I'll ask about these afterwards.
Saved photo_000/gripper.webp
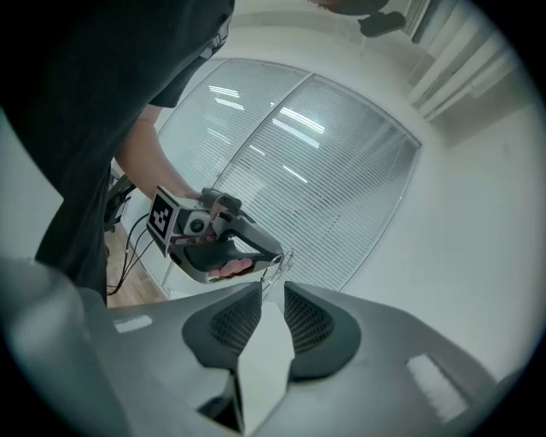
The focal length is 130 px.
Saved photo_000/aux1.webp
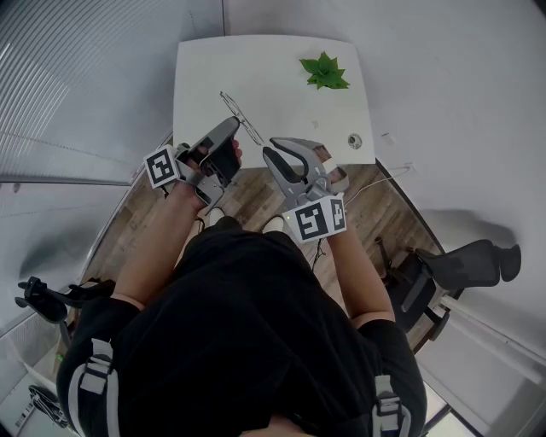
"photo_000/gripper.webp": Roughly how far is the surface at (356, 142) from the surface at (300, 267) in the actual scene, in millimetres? 874 mm
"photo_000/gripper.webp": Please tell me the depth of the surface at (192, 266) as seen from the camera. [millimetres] 139 mm
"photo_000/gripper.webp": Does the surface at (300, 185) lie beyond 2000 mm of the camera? No
